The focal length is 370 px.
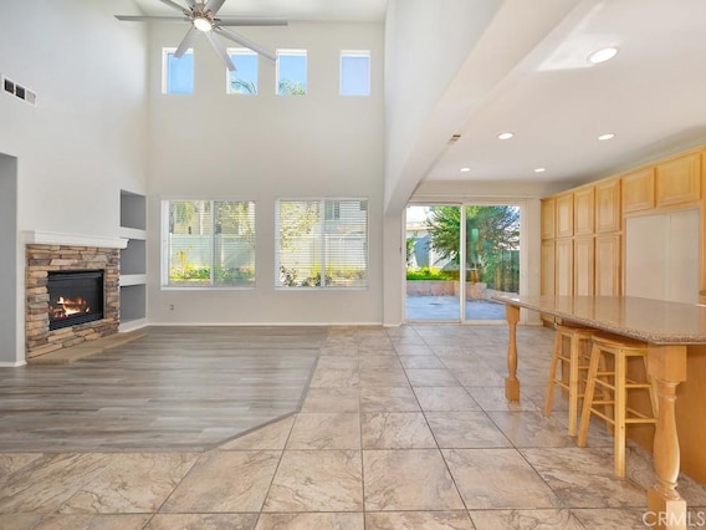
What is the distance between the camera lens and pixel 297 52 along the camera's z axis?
6.51 metres

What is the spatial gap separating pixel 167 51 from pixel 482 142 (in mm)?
5632

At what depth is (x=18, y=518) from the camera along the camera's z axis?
5.58 feet

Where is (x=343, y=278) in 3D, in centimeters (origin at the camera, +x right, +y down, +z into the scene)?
(-16, 23, 657)

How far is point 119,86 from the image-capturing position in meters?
5.70

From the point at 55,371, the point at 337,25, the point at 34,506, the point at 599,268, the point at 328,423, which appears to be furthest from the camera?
the point at 337,25

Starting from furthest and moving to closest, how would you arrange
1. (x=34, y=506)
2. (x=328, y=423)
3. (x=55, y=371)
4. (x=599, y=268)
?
1. (x=599, y=268)
2. (x=55, y=371)
3. (x=328, y=423)
4. (x=34, y=506)

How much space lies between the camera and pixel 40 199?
433 cm

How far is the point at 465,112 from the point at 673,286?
333 cm

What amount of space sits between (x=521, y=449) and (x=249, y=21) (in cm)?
504

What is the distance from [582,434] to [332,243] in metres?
4.88

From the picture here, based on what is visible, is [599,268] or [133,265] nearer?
[599,268]

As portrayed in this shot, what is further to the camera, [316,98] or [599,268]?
[316,98]

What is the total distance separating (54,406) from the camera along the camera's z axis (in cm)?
298

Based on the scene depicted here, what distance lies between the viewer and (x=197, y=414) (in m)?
2.79

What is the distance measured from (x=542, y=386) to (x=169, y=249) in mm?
6021

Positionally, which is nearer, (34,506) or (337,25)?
(34,506)

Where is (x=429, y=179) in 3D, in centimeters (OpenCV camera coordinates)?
(130, -145, 632)

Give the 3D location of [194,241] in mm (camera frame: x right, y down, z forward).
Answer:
(-2752, -401, 6552)

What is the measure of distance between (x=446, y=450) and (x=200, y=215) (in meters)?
5.73

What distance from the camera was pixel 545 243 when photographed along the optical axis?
6499 mm

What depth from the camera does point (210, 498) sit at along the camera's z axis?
181 centimetres

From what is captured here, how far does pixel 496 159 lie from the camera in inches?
203
